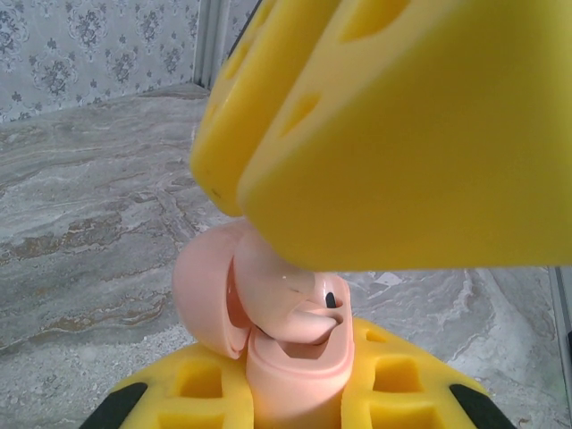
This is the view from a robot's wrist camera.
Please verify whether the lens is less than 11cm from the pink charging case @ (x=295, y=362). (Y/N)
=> Y.
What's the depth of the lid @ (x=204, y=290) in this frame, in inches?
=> 2.4in from the camera.
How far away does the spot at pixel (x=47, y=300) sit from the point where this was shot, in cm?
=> I'd say 28.2cm.
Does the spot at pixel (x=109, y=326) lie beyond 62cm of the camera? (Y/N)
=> N.
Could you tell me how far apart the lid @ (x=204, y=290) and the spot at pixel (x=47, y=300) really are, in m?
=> It's about 0.292m.
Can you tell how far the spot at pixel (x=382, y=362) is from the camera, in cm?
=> Somewhere near 6.9cm.
